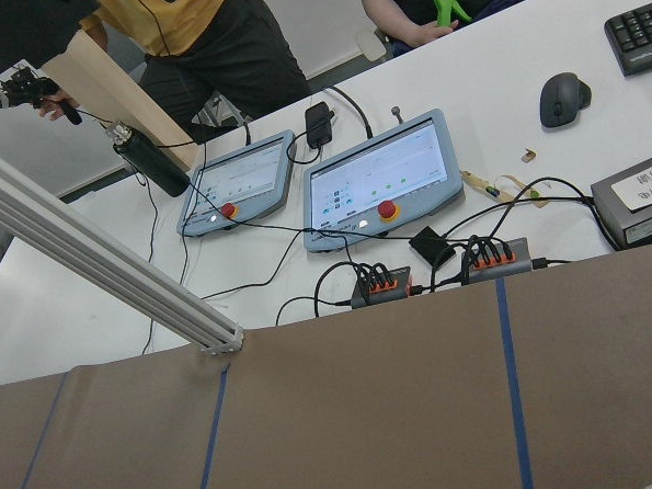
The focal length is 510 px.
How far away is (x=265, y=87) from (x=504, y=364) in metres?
1.24

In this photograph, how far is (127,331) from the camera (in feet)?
3.58

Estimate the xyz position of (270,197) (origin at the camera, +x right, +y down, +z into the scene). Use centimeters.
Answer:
(-11.4, -9.5, 103.7)

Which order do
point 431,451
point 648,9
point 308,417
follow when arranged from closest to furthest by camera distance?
point 431,451 < point 308,417 < point 648,9

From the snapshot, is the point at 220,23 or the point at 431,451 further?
the point at 220,23

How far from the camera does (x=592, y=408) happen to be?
0.47 m

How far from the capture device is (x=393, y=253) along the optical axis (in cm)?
82.6

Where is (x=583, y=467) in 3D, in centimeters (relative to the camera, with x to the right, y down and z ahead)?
(22.9, 19.8, 44.5)

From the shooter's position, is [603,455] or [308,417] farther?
[308,417]

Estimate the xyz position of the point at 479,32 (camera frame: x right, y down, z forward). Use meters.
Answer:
(0.311, -0.429, 1.029)

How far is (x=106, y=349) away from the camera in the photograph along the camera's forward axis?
109.5 centimetres

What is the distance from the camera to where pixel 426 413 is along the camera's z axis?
545mm

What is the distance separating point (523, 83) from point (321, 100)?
1.525 feet

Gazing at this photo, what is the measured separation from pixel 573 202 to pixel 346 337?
0.37 m

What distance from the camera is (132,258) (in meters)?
0.59

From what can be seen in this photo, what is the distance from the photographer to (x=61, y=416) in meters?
0.87

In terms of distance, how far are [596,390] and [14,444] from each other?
0.94m

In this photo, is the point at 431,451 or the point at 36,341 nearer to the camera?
the point at 431,451

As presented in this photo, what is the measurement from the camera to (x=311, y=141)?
1.09 m

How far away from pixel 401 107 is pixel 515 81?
0.729 feet

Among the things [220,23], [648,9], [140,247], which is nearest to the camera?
[648,9]

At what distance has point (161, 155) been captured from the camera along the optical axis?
124.9 centimetres

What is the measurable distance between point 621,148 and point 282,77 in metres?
1.07
